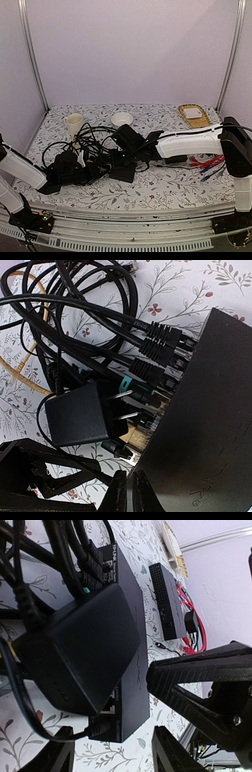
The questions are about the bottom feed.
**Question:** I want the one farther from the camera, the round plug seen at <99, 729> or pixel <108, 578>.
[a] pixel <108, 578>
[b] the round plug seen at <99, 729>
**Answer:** a

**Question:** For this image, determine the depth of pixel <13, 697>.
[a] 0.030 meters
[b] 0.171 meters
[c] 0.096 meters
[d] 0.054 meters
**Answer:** c

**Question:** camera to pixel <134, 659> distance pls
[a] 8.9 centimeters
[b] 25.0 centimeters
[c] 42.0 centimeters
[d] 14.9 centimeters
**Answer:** d

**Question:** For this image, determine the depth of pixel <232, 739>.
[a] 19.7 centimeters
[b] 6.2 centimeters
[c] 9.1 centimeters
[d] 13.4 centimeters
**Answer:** c

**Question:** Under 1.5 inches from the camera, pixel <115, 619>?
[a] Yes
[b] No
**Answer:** b

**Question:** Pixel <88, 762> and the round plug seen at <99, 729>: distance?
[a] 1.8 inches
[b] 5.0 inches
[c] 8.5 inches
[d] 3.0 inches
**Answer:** d

